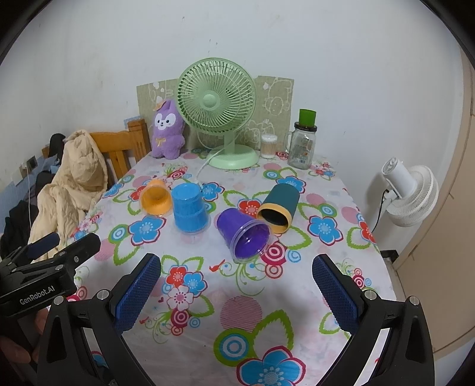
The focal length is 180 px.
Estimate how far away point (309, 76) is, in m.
0.480
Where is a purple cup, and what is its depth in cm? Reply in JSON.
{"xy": [251, 241], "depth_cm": 31.0}
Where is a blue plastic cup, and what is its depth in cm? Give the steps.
Position in the image: (190, 213)
Opposite edges: (183, 183), (194, 232)
Size in pixels = √((194 − 183)² + (232 − 183)²) = 50 px
Physical size ≈ 9.3 cm
Depth = focal length × physical size / size in pixels = 180 × 9.3 / 50 = 33.5 cm
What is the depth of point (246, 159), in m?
0.558
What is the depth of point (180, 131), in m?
0.587
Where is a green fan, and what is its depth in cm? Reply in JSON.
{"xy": [215, 90], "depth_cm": 37.4}
